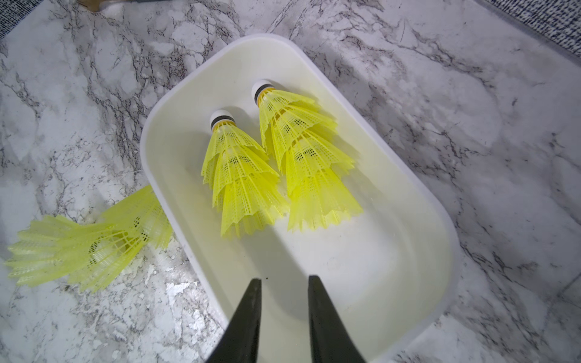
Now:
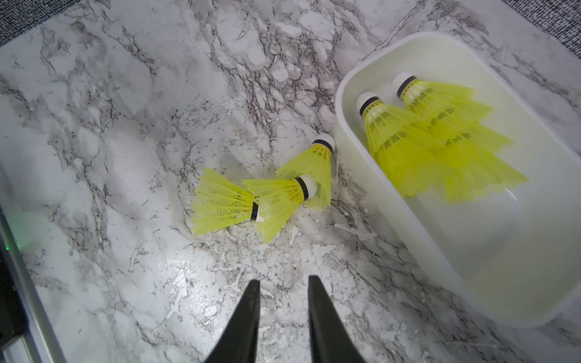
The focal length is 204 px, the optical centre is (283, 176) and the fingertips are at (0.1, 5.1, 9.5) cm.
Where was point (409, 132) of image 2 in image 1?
[239, 157]
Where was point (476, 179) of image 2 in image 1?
[307, 208]
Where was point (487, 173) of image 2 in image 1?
[318, 200]
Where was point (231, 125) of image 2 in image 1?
[101, 161]
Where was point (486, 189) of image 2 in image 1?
[315, 220]
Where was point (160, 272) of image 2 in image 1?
[31, 315]
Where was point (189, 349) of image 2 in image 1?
out of view
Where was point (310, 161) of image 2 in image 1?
[143, 200]
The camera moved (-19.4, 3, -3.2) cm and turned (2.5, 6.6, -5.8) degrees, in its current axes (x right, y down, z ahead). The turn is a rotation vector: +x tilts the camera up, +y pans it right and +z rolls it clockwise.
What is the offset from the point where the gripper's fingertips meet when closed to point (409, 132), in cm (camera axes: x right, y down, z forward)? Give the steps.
Same point in image 1: (239, 157)
Lens distortion: small
Corrected for the turn = (239, 157) rotated by (-2.5, -6.6, 5.8) degrees = (216, 160)
Parallax in x = 216 - 409 = -193 px
Pixels from centre = 216 - 283 = -67 px
Depth = (focal length × move right - pixels from centre × move ahead) / parallax = (204 × (-19.4) - (-67) × (-3.2)) / (-193) = (-3957.6 - 214.4) / (-193) = -4172 / (-193) = 21.6 cm
Right of the camera ≈ 13.5 cm
Down from the camera ≈ -4.3 cm
From the fingertips = (right, down, depth) - fingertips = (13.5, -4.3, 21.6) - (0.1, 5.1, 9.5) = (13.4, -9.4, 12.1) cm
Between the fingers? no
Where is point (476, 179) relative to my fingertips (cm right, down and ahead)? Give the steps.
Same point in image 1: (307, 208)
Lens distortion: small
Corrected for the turn = (307, 208) rotated by (-2.5, -6.6, 5.8) degrees = (280, 218)
Parallax in x = 280 - 476 = -196 px
Pixels from centre = 280 - 283 = -3 px
Depth = (focal length × move right - pixels from centre × move ahead) / parallax = (204 × (-19.4) - (-3) × (-3.2)) / (-196) = (-3957.6 - 9.6) / (-196) = -3967.2 / (-196) = 20.2 cm
Right of the camera ≈ 19.3 cm
Down from the camera ≈ 0.3 cm
From the fingertips = (right, down, depth) - fingertips = (19.3, 0.3, 20.2) - (0.1, 5.1, 9.5) = (19.2, -4.8, 10.7) cm
Between the fingers? no
